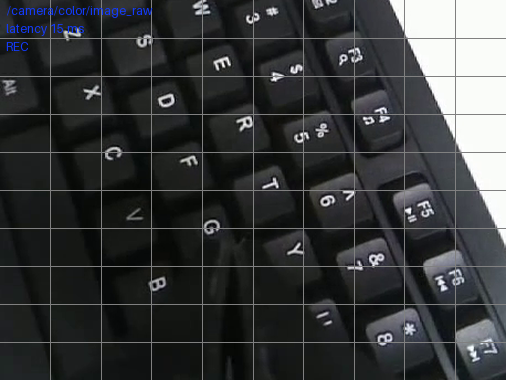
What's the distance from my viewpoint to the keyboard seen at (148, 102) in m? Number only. 0.154
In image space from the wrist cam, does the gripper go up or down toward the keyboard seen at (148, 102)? up
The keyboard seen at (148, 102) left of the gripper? yep
